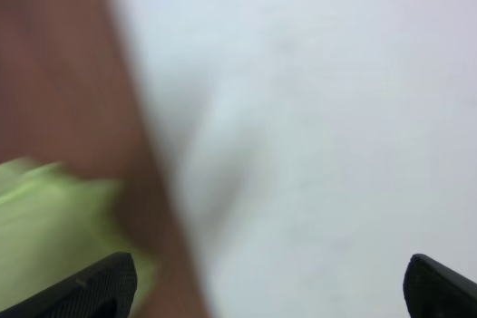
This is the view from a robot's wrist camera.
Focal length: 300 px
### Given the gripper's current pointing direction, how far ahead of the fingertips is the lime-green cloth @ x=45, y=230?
107 millimeters.

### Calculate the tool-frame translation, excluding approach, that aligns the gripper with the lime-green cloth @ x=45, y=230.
Left 169 millimeters, then down 73 millimeters.

